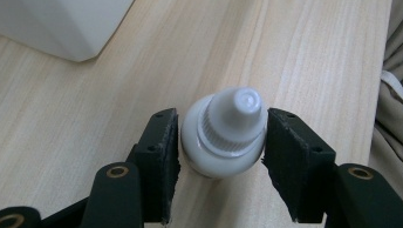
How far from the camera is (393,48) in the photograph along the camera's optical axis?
0.279m

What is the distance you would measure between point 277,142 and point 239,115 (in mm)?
24

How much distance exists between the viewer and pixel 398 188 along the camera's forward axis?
0.214m

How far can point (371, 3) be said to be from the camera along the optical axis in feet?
0.571

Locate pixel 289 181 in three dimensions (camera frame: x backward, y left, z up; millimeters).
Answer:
(-81, -28, -21)

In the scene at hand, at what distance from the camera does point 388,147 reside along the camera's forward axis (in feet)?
0.753

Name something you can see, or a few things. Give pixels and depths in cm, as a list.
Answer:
- small white bottle (224, 134): 8.2 cm

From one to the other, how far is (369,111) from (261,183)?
0.081 m

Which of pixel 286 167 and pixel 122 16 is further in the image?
pixel 122 16

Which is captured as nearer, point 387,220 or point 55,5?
point 387,220

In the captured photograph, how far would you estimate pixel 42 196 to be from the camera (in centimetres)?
12.8

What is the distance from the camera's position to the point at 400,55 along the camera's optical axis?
27.4 centimetres

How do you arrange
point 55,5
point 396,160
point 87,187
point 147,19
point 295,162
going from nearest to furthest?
point 295,162 → point 55,5 → point 87,187 → point 147,19 → point 396,160

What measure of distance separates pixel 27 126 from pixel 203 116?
10.5cm

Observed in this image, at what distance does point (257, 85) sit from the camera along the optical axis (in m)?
0.152

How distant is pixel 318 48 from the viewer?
161 mm

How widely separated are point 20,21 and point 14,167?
0.073 metres

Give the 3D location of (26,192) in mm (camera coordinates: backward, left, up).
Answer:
(-128, 89, -39)
